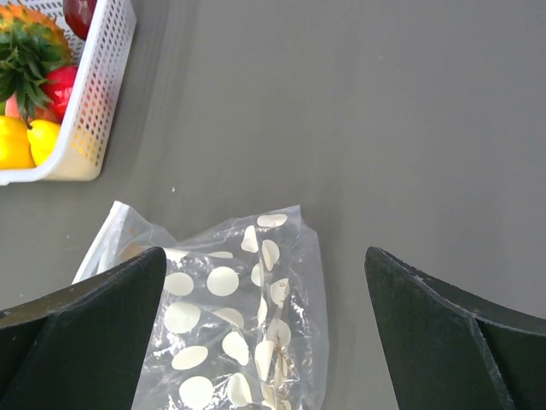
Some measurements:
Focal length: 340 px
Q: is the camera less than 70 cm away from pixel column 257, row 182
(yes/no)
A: Yes
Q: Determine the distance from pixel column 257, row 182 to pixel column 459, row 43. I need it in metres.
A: 0.297 m
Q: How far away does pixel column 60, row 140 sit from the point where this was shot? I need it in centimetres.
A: 34.7 cm
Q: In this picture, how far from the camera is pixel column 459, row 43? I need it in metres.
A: 0.400 m
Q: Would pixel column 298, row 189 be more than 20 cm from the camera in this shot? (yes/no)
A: Yes
